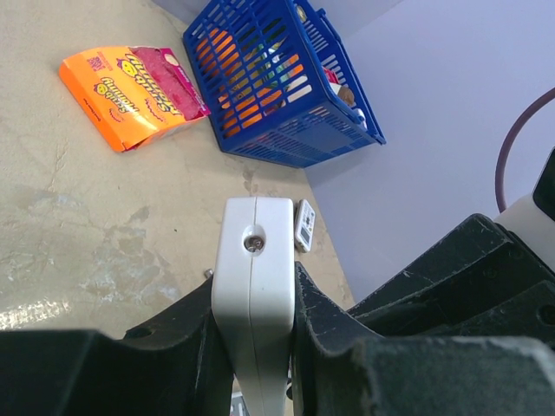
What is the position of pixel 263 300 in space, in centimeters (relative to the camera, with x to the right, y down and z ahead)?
(-0.5, 2.0, 7.7)

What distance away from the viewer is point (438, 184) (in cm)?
75.4

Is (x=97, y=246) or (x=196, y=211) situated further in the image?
(x=196, y=211)

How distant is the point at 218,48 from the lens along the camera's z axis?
0.544m

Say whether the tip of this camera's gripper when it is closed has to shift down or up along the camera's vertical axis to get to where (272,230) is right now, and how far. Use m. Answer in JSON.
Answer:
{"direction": "up", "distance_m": 0.019}

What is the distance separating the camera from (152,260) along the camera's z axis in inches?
13.86

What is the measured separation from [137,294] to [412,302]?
25.9cm

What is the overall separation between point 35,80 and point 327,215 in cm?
67.4

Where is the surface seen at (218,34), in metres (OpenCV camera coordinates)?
(-0.103, -0.285, 0.541)

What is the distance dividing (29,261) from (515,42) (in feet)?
2.892

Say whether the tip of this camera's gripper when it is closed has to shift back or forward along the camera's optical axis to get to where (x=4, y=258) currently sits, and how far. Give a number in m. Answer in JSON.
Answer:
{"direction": "forward", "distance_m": 0.093}

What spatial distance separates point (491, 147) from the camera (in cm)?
70.5

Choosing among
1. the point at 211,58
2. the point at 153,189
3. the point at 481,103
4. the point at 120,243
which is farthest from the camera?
the point at 481,103

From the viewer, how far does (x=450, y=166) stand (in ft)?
2.435

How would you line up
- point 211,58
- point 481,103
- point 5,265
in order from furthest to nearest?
point 481,103 > point 211,58 > point 5,265

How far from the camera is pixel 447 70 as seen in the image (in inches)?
29.23

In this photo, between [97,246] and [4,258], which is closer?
[4,258]

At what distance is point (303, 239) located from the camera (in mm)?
642

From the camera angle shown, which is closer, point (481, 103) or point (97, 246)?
point (97, 246)

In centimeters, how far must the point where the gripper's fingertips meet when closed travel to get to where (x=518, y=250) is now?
12.1

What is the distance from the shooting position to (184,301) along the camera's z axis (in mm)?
94

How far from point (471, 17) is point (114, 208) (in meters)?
0.806

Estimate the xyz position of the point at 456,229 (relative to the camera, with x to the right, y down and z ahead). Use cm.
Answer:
(8.8, 0.9, 17.1)

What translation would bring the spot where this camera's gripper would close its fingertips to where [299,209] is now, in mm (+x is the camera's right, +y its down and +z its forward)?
(42, -27, 546)

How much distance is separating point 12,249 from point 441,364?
305 mm

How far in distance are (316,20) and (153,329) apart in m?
0.754

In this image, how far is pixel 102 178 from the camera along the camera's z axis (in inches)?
13.31
